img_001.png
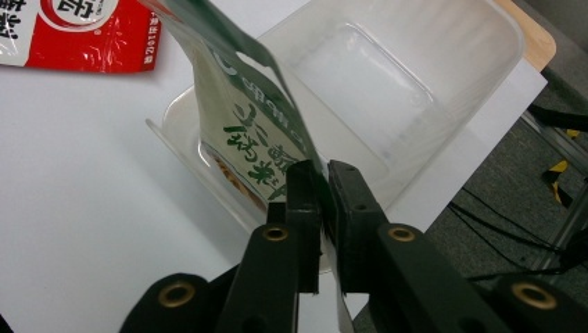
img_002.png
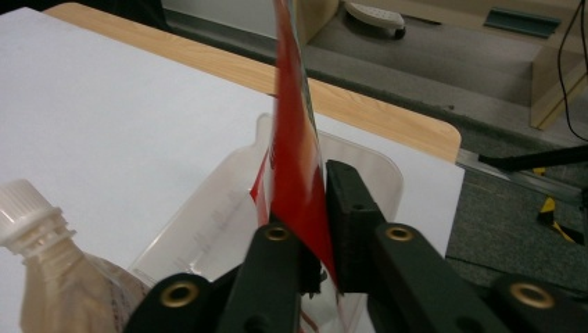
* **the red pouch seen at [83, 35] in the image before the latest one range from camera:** 0.252 meters
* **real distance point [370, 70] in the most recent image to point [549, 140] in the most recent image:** 0.808 meters
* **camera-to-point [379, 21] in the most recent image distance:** 1.659 meters
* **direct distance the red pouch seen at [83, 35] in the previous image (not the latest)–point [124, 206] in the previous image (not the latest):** 0.152 meters
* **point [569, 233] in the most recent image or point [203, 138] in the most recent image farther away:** point [569, 233] in the most recent image
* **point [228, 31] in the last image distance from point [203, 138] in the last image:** 1.496 meters
